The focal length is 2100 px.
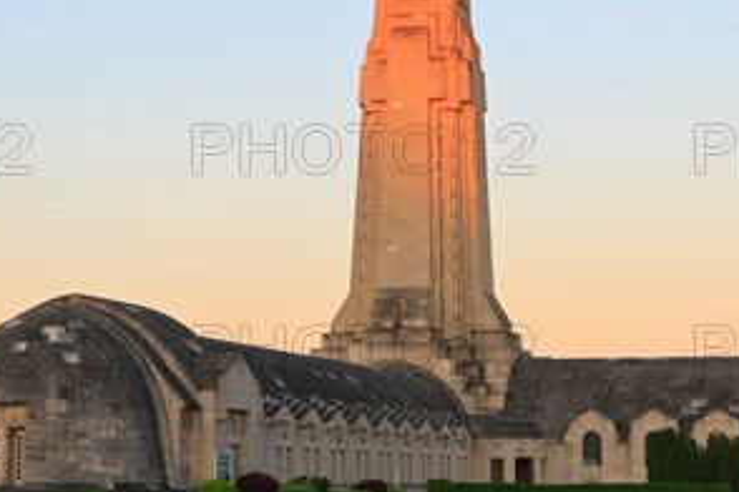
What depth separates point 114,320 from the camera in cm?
7588

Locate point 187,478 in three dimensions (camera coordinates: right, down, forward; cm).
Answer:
(-634, 809, 7348)

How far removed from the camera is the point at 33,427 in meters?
70.4

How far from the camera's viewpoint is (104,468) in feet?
231

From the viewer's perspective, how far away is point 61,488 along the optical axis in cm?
6935

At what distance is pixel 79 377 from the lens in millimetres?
71608

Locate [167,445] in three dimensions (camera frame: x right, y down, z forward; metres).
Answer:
(-7.00, 6.92, 73.11)

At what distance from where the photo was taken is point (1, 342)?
7306cm

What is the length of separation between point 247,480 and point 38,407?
8694 mm

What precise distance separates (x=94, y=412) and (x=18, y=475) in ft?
10.6

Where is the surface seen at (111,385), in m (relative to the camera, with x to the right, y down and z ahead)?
(-8.76, 4.75, 71.89)

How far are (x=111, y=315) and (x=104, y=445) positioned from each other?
670 cm

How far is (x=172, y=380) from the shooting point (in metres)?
74.1

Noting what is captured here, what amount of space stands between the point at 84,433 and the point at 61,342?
376cm

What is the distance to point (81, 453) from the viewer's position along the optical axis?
7025 centimetres

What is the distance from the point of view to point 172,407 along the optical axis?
73277 mm
